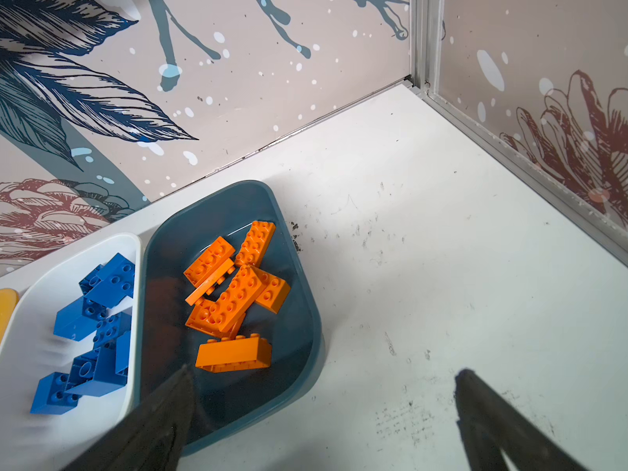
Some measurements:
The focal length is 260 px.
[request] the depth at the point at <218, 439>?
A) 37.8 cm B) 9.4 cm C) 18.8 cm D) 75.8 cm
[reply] C
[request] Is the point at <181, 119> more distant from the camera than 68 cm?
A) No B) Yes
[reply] A
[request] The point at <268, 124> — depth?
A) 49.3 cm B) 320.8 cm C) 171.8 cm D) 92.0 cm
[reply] A
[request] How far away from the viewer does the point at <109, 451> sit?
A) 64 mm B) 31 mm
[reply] A
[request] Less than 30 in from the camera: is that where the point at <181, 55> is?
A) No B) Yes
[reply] B
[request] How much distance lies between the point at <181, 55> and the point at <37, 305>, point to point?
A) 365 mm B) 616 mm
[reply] A
